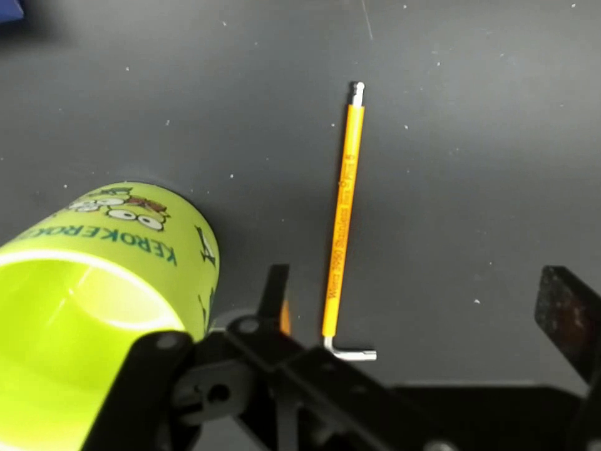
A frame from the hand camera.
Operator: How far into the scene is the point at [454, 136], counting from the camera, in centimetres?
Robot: 24.5cm
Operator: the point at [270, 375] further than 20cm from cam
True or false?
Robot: false
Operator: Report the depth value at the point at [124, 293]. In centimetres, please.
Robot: 24.8cm
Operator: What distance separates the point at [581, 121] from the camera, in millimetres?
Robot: 249mm
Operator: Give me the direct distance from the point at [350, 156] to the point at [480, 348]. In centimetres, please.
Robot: 15.8cm
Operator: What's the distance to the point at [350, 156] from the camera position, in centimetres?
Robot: 23.8cm
